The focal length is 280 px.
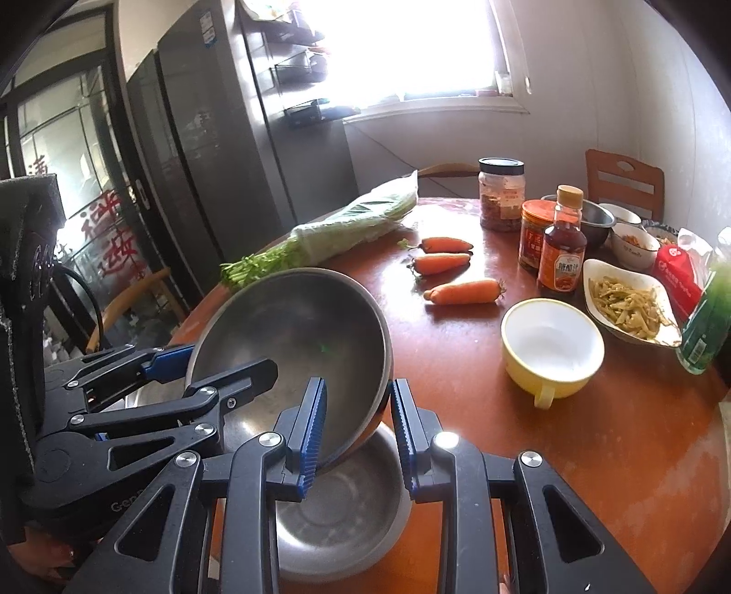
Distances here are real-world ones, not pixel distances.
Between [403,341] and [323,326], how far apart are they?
0.569ft

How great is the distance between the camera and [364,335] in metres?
0.155

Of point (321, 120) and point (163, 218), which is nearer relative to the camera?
point (321, 120)

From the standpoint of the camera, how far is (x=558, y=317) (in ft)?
0.836

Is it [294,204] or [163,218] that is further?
[163,218]

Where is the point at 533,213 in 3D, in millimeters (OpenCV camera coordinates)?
(250, -144, 335)

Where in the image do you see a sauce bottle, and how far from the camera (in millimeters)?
(562, 256), 278 millimeters

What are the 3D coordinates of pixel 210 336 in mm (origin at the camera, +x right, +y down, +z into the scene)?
(-93, 14, 156)

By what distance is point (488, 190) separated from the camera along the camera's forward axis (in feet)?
1.547

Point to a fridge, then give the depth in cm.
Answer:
(219, 151), 85.3 cm

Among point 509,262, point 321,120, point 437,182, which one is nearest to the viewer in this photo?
point 509,262

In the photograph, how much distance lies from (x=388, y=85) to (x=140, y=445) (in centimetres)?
154.6

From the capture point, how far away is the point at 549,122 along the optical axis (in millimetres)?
832

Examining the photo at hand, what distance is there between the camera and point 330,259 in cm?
52.7

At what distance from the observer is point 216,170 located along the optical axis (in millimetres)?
923

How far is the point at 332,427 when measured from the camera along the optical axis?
142 millimetres

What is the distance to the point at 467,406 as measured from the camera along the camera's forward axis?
244mm

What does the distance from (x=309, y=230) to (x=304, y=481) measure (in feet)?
1.418

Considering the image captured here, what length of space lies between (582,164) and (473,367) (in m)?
1.316
